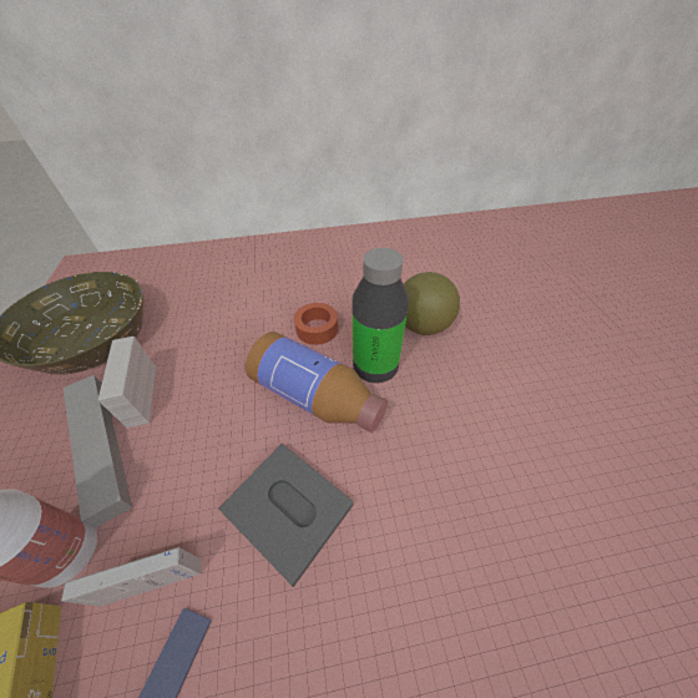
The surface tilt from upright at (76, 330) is 90°.
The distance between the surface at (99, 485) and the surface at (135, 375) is 9 cm.
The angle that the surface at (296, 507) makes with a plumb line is 90°.
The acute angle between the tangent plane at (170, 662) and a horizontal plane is 0°.
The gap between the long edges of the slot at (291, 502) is 2 cm.
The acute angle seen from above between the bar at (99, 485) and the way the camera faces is 33°.
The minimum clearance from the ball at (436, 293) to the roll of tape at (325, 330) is 6 cm.
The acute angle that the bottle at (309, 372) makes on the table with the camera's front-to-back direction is 57°.
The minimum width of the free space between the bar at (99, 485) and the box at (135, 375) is 1 cm.
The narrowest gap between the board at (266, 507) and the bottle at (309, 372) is 3 cm.
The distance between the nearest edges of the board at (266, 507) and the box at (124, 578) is 3 cm.
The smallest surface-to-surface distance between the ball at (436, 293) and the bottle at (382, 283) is 2 cm.
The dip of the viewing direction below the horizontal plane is 49°.
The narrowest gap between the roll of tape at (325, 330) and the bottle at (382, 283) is 3 cm.
